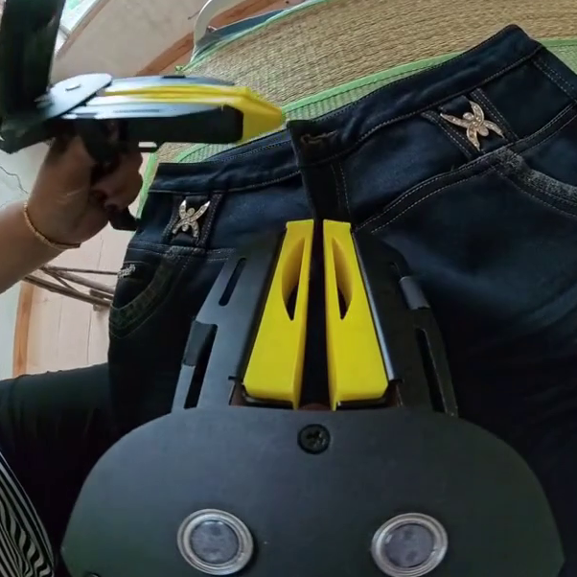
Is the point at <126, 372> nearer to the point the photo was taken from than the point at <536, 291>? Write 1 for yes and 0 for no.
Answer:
0
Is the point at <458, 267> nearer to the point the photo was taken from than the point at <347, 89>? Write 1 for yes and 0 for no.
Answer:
1
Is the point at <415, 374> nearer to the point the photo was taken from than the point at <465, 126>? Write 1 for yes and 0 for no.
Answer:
1
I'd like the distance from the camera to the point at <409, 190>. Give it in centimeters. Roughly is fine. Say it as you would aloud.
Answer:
eleven centimetres
